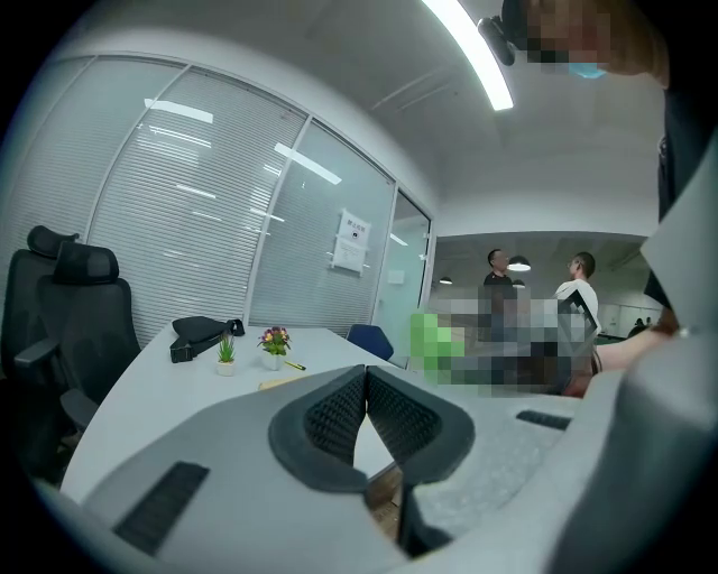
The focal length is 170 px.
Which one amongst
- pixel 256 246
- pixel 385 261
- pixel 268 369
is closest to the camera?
pixel 268 369

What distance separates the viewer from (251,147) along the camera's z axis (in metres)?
0.786

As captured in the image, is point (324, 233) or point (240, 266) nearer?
point (240, 266)

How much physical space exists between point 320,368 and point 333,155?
1.511 m

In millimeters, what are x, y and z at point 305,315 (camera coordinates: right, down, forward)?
(-404, 228, 1180)

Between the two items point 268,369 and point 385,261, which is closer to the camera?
point 268,369

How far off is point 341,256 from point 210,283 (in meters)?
0.912

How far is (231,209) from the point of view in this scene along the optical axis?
2.586 feet

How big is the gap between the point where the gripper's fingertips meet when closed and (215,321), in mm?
958

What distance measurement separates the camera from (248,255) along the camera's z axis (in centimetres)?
88.8

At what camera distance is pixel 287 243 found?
3.447ft

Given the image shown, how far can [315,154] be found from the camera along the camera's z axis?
1088mm

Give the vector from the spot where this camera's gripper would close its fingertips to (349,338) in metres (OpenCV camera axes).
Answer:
(-0.096, 0.343, 1.097)

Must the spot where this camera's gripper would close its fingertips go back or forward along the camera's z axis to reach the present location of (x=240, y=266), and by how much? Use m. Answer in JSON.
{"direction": "forward", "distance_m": 0.753}

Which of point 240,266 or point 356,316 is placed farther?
point 356,316

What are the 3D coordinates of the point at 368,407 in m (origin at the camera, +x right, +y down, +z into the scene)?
(0.005, 0.082, 0.098)

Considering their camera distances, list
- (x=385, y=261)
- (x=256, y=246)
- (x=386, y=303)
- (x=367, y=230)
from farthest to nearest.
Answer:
(x=386, y=303)
(x=385, y=261)
(x=367, y=230)
(x=256, y=246)

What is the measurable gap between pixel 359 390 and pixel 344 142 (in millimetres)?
1743

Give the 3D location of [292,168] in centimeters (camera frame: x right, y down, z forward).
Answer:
(-48.2, -80.6, 99.5)

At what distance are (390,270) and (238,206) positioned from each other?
1513 mm

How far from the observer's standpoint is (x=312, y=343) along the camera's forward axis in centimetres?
87.7

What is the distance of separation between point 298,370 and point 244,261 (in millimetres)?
716

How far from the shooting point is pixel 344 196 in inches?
51.38

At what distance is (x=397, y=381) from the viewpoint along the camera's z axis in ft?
0.281

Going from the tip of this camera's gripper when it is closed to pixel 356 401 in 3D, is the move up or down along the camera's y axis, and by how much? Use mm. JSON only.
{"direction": "down", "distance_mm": 18}

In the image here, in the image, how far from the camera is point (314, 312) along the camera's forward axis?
4.027ft

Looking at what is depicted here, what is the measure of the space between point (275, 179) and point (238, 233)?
42.7cm
